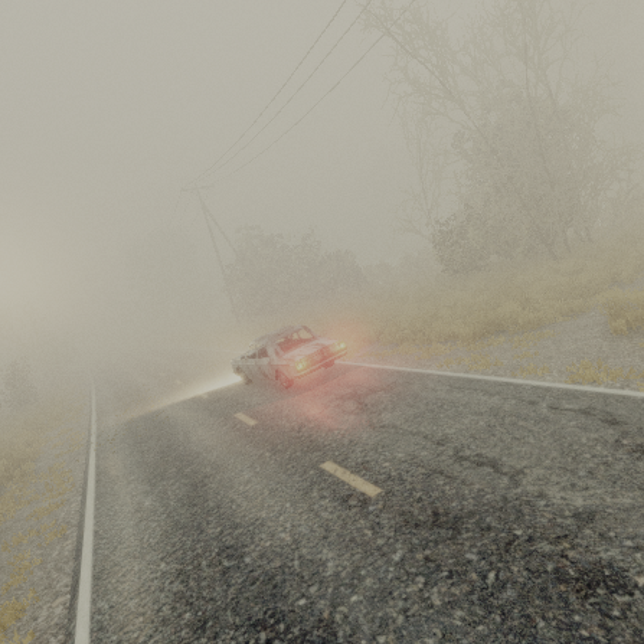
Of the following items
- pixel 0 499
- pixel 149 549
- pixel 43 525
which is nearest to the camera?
pixel 149 549

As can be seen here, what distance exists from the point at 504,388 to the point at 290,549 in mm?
4624

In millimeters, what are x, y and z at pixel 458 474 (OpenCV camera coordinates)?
(1634, 1849, 5542)

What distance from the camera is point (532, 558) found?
3908 mm

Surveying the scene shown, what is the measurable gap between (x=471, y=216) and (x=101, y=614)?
20.1 meters

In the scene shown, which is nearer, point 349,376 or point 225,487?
point 225,487

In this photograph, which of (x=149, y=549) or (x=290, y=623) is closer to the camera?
(x=290, y=623)

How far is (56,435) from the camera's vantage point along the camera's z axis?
60.0 feet

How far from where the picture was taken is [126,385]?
82.4 feet

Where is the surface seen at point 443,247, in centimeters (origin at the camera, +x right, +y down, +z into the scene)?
(536, -329, 2094)

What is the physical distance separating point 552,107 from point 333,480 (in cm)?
1742

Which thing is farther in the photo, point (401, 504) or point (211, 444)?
point (211, 444)

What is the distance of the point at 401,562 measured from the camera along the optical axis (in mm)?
4364

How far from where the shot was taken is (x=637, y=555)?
11.9 ft

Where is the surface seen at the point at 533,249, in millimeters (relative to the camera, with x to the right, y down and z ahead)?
(9116, -3062, 20404)

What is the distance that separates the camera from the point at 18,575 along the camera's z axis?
736cm

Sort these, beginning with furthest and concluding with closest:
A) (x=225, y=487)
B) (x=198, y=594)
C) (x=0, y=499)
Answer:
(x=0, y=499), (x=225, y=487), (x=198, y=594)

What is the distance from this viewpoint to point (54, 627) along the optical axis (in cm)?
557

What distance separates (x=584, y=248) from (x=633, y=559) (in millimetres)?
16104

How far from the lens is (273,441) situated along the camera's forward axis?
871cm

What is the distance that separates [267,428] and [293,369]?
2.25m
